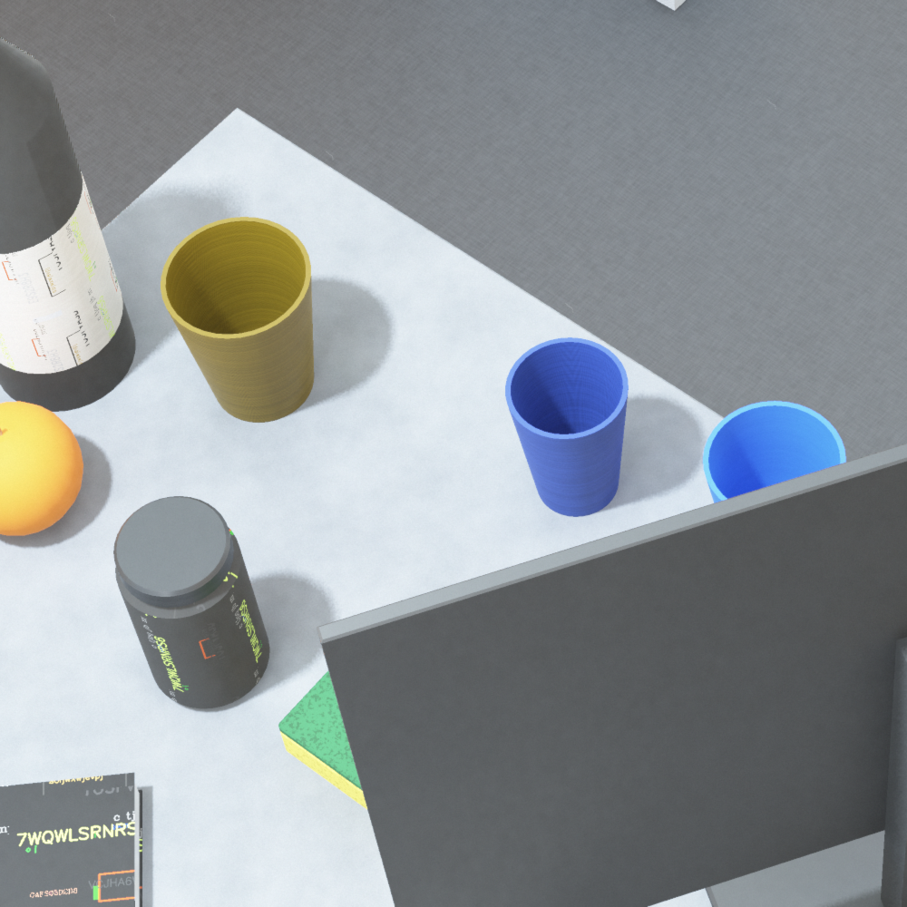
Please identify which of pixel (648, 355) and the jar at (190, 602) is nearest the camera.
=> the jar at (190, 602)
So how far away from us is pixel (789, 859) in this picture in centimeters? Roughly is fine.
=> about 139cm
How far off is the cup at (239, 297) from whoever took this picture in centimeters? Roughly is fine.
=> about 167cm
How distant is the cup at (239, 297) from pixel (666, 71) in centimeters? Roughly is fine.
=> about 144cm
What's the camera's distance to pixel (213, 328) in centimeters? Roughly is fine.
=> about 168cm
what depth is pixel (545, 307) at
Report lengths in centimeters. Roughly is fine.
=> about 170cm
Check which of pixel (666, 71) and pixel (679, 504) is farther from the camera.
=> pixel (666, 71)
